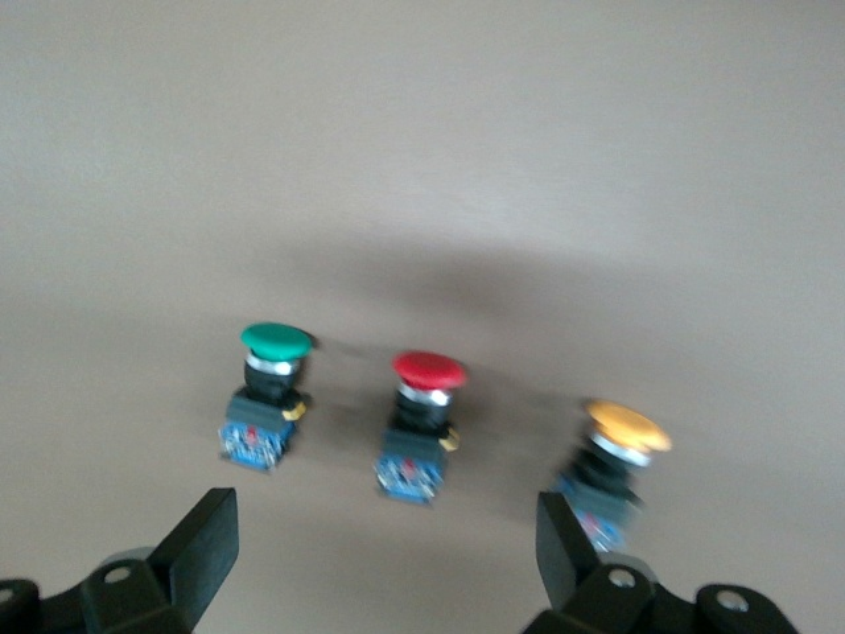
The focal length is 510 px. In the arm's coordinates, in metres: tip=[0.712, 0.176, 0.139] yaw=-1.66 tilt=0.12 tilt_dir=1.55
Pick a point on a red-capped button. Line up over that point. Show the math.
Red-capped button: pixel (424, 370)
Spot straight below the gripper: (428, 405)
Gap right in the picture ≈ -0.002 m
Gap up in the picture ≈ 0.020 m
Picture right, in the arm's axes = (cos(yaw), sin(yaw)) = (cos(-1.66), sin(-1.66)) = (-0.089, -0.996)
Picture up, in the arm's axes = (-sin(yaw), cos(yaw)) = (0.996, -0.089)
Move = gap right × picture right + gap up × picture up = -0.002 × (-0.089, -0.996) + 0.020 × (0.996, -0.089) = (0.020, 0.000) m
Target = tip + move = (0.712, 0.176) + (0.020, 0.000) = (0.732, 0.176) m
Length of the move = √(0.020² + 0.000²) = 0.02000 m
Lined up to begin with (within 0.02 m)? 0.02000 ≥ 0.02, so no
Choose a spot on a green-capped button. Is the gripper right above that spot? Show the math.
Green-capped button: pixel (273, 342)
Spot straight below the gripper: (428, 405)
Gap right in the picture ≈ -0.083 m
Gap up in the picture ≈ 0.034 m
Picture right, in the arm's axes = (cos(yaw), sin(yaw)) = (cos(-1.66), sin(-1.66)) = (-0.089, -0.996)
Picture up, in the arm's axes = (-sin(yaw), cos(yaw)) = (0.996, -0.089)
Move = gap right × picture right + gap up × picture up = -0.083 × (-0.089, -0.996) + 0.034 × (0.996, -0.089) = (0.041, 0.080) m
Target = tip + move = (0.712, 0.176) + (0.041, 0.080) = (0.753, 0.256) m
Length of the move = √(0.041² + 0.080²) = 0.090 m
Lined up (within 0.02 m)? 0.090 ≥ 0.02, so no
